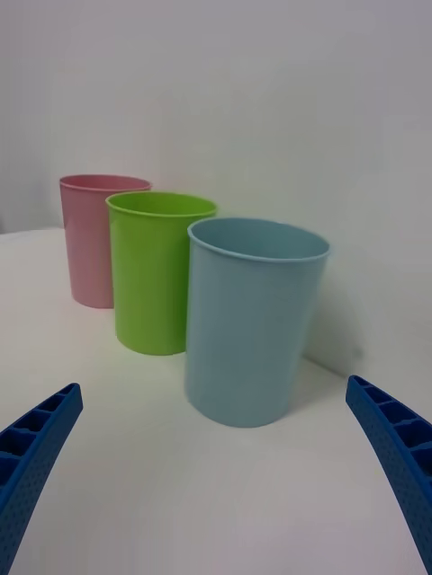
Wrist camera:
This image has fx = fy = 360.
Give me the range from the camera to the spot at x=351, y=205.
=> 466mm.
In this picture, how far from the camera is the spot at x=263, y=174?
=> 542mm.
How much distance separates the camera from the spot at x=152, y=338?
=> 533mm.
